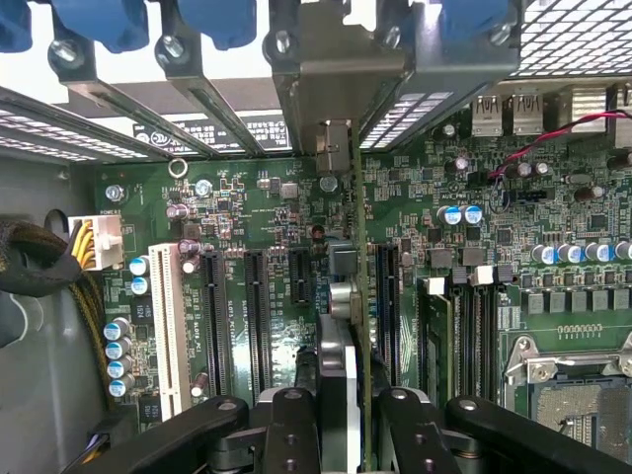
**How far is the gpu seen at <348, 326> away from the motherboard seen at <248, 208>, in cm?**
8.0 centimetres

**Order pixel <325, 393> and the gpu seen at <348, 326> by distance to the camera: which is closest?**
pixel <325, 393>

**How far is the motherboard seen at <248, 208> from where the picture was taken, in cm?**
18.2 centimetres

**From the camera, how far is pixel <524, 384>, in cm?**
19.0 centimetres

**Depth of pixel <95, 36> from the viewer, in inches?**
2.5 inches

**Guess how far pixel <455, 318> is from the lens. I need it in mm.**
185 millimetres

